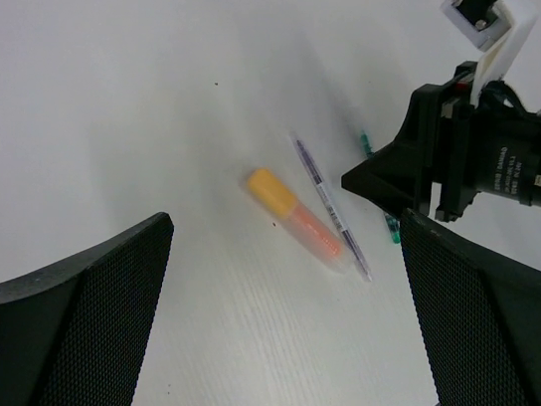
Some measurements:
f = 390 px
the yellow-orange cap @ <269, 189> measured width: 0.024 metres.
